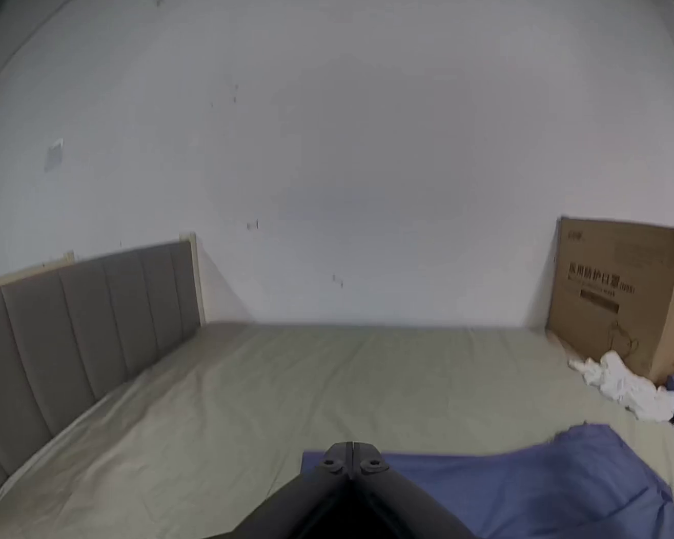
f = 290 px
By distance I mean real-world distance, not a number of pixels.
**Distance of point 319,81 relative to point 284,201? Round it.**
Estimated: 20 in.

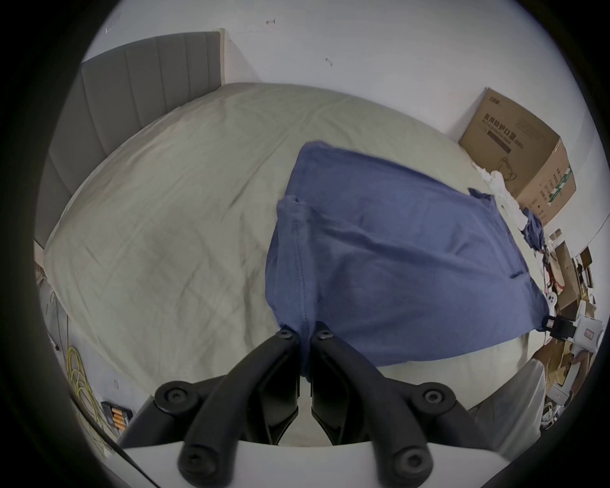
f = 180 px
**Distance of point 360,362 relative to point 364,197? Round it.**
Estimated: 9 in.

